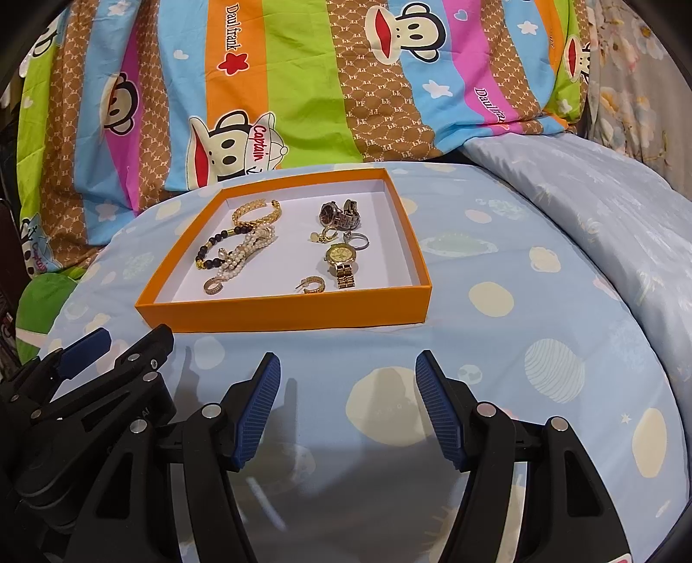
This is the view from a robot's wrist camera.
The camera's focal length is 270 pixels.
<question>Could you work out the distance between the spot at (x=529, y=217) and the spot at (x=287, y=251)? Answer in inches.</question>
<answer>It comes to 10.8 inches.</answer>
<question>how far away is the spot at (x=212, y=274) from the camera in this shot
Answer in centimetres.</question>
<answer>Its depth is about 22.4 centimetres.</answer>
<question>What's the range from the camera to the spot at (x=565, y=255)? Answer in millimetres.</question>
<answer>Its depth is about 202 millimetres.</answer>
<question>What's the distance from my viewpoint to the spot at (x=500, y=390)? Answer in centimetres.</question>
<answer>It's 12.5 centimetres away.</answer>
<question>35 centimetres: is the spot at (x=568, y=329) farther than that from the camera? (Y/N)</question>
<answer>N</answer>
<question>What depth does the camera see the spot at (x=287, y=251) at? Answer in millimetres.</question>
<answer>Roughly 237 millimetres.</answer>
